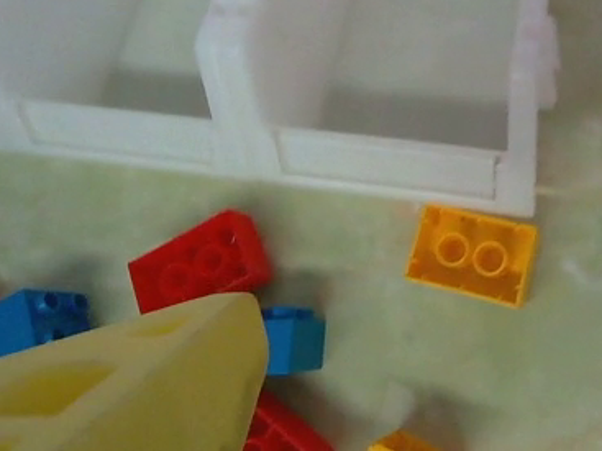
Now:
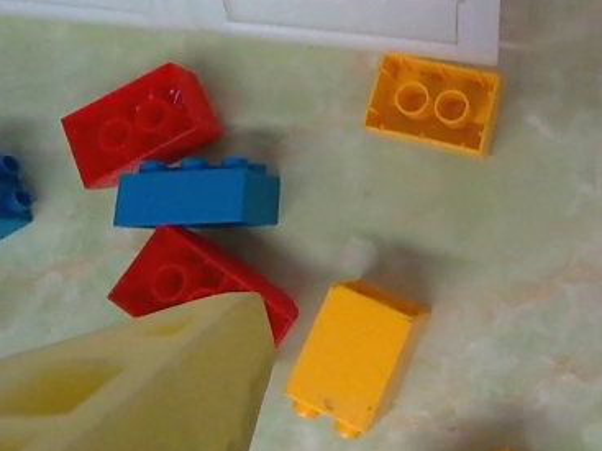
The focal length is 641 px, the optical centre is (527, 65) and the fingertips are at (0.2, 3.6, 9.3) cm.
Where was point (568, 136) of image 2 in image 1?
out of view
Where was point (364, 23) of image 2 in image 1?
[408, 178]
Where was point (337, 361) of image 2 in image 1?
out of view
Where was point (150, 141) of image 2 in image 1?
[207, 286]
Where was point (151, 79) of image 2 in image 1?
[211, 225]
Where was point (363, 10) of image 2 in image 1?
[406, 166]
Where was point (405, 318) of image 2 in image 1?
out of view
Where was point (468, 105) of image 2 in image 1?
[505, 255]
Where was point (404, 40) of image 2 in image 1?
[444, 194]
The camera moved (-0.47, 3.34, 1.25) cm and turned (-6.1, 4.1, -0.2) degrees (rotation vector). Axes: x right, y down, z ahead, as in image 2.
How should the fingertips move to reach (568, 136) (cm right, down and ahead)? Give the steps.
In image 1: out of view, so can't triangulate
Depth: about 26.3 cm
Right of the camera = (x - centre x) * depth / focal length = (568 - 527) * 26.3 / 641 = 1.7 cm
Down from the camera = (y - centre y) * depth / focal length = (136 - 65) * 26.3 / 641 = 2.9 cm
From the fingertips = (right, down, depth) - fingertips = (1.7, 2.9, 26.3) - (0.2, 3.6, 9.3) = (1.5, -0.7, 17.0) cm
Between the fingers? no
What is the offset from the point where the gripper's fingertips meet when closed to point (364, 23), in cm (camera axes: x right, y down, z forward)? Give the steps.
In image 1: (408, 178)
Lens distortion: small
Corrected for the turn = (408, 178) rotated by (6.1, -4.1, 0.2) degrees = (361, 109)
Disparity in y = 109 - 23 = 86 px
Pixels from centre = 109 - 65 = 44 px
Depth = (focal length * move down - pixels from centre * move ahead) / disparity = (641 * 3.34 - 44 * 1.25) / 86 = (2140.94 - 55) / 86 = 2085.94 / 86 = 24.3 cm
Right of the camera = (x - centre x) * depth / focal length = (364 - 527) * 24.3 / 641 = -6.2 cm
Down from the camera = (y - centre y) * depth / focal length = (23 - 65) * 24.3 / 641 = -1.6 cm
From the fingertips = (right, down, depth) - fingertips = (-6.2, -1.6, 24.3) - (0.2, 3.6, 9.3) = (-6.4, -5.2, 15.0) cm
Between the fingers? no
